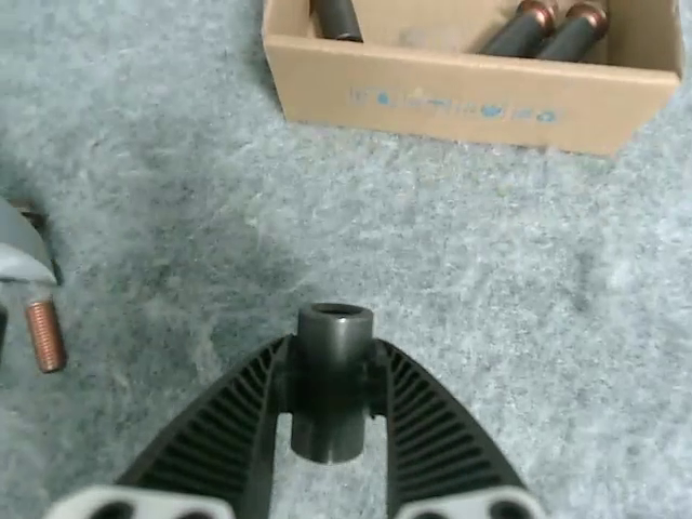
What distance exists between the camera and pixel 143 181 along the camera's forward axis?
0.22 m

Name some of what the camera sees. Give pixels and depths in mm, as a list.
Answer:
- sleeve (332, 324): 111 mm

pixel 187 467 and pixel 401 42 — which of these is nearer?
pixel 187 467

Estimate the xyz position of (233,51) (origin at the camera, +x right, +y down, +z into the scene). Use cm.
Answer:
(-6.1, -10.1, 23.8)

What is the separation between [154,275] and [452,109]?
140mm

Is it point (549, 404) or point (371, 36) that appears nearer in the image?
point (549, 404)

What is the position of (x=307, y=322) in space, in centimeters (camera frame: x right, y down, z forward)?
(-1.2, 1.5, 11.3)

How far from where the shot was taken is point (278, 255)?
0.20 m

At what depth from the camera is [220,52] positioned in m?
0.24

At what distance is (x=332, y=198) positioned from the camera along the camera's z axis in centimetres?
21.3

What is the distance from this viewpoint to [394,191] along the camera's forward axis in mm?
214

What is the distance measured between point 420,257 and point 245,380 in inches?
4.51

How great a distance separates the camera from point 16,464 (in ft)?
0.60

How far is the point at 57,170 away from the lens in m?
0.22

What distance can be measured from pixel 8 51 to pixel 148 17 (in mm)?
71

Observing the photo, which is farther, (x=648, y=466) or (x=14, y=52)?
(x=14, y=52)

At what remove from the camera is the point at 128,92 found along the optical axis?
231 millimetres

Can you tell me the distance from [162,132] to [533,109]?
0.531ft
